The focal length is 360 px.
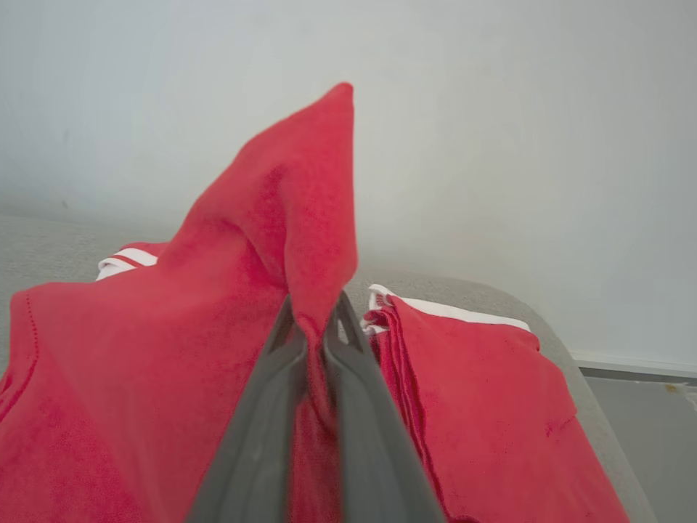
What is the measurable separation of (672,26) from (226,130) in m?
0.402

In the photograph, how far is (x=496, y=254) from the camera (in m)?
0.468

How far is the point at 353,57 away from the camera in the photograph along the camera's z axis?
0.324 m

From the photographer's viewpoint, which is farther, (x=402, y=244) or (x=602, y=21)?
(x=402, y=244)

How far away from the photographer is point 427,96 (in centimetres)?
34.8

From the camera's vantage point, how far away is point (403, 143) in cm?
37.4

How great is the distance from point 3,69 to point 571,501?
529mm

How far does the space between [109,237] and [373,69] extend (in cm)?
26.4

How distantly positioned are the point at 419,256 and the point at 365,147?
0.518 ft

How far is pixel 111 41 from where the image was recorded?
30.4 cm

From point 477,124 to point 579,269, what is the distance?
0.261m

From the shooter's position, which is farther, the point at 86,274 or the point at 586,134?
the point at 586,134

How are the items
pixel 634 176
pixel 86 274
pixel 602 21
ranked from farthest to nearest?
pixel 634 176
pixel 602 21
pixel 86 274

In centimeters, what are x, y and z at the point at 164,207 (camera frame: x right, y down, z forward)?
(-21.2, -6.2, 40.5)

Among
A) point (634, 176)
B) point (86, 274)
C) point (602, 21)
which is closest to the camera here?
point (86, 274)

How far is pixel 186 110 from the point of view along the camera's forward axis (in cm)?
34.3

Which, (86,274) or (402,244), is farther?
(402,244)

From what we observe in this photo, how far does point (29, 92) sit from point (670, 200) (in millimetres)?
679

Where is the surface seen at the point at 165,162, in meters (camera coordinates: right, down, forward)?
(-0.192, -0.104, 0.373)

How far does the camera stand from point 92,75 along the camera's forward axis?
319 millimetres

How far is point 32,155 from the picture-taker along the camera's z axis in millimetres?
359

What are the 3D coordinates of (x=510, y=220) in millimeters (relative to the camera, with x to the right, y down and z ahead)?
(189, -48, 436)

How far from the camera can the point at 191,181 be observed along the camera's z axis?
388 millimetres
